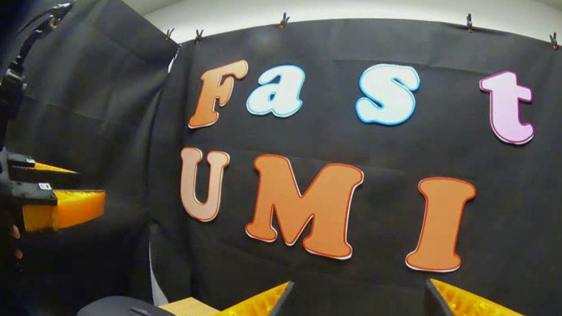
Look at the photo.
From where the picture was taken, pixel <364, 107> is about 759 mm away.
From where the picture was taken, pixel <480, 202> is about 547 mm away.
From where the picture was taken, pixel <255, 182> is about 875 mm away.
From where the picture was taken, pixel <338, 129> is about 783 mm away.
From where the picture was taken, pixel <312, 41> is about 943 mm away.
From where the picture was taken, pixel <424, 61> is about 713 mm away.
